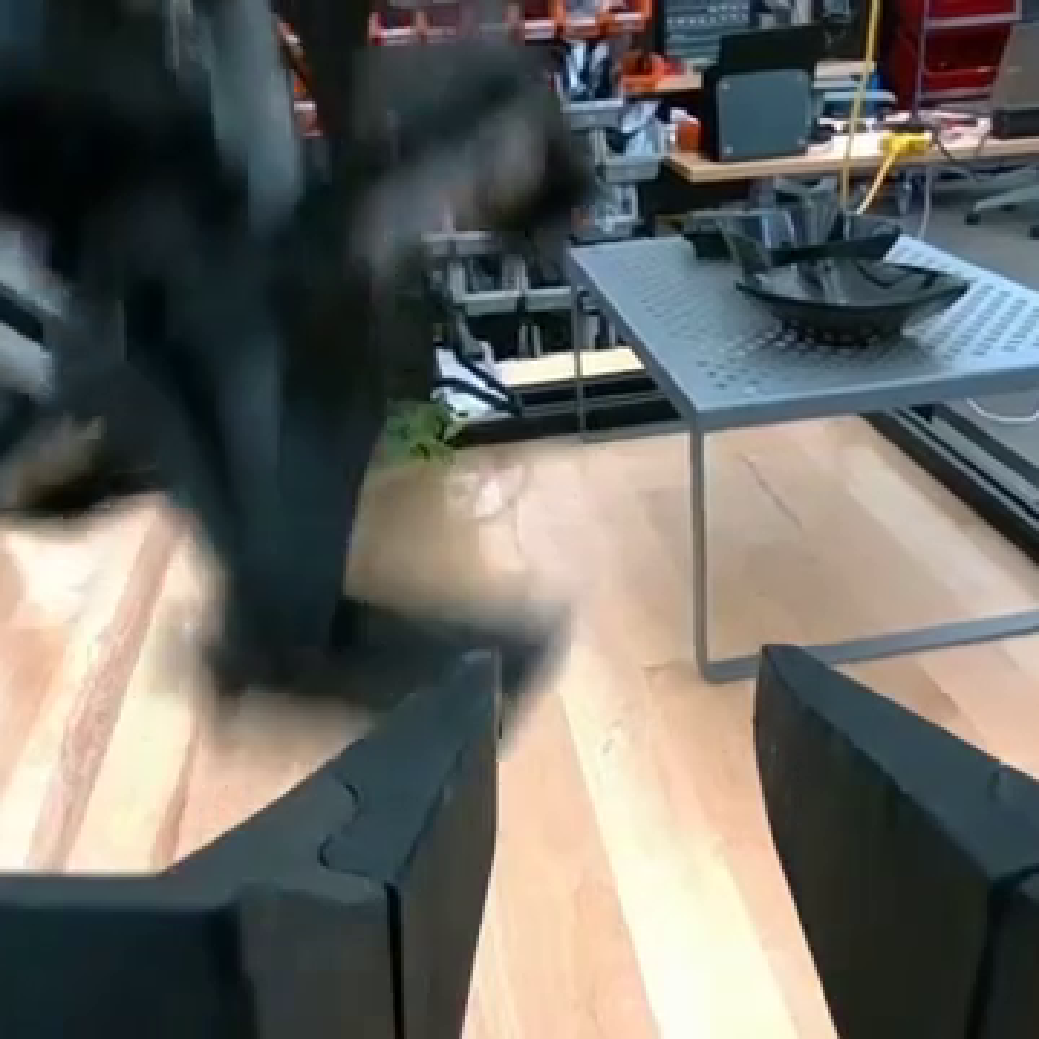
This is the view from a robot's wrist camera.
**Quick question, how long is the glossy black plate at (x=849, y=301), in metres? No need to be exact. Digits only.**
0.09

